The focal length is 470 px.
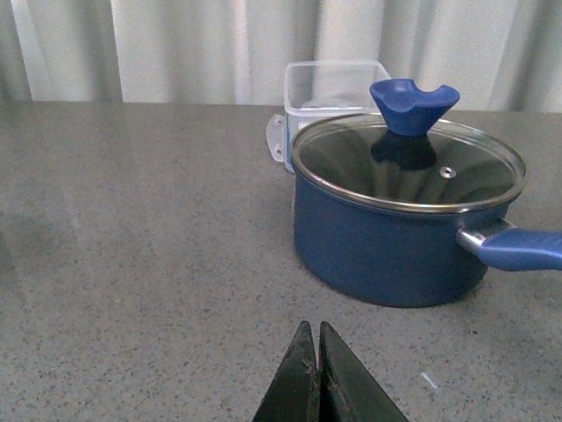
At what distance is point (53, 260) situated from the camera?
381mm

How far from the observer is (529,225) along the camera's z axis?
448mm

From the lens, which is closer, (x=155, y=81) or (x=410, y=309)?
(x=410, y=309)

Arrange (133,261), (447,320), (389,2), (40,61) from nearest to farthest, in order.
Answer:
(447,320)
(133,261)
(389,2)
(40,61)

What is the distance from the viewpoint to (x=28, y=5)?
0.675 m

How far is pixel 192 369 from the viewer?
0.942ft

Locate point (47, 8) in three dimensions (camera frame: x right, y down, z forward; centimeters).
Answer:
(-34.2, -29.6, 67.9)

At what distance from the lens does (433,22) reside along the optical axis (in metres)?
0.678

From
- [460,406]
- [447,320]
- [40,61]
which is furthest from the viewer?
[40,61]

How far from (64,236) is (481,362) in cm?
35.1

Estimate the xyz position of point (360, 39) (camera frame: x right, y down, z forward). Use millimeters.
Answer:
(112, -244, 677)

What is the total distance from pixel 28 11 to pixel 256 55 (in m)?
0.341

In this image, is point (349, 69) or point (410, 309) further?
point (349, 69)

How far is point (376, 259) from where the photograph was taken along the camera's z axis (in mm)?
320

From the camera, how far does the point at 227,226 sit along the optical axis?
43.5cm

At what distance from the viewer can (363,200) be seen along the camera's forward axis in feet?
0.975

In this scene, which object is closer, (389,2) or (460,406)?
(460,406)

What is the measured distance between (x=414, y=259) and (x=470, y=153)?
0.322ft

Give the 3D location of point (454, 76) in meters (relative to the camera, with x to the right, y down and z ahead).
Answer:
(0.258, -0.199, 0.712)

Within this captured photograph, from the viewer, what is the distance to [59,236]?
1.356 ft

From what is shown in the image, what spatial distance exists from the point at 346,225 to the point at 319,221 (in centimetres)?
2.5

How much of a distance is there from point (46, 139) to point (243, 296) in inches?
16.60

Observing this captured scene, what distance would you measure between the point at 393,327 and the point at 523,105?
590mm
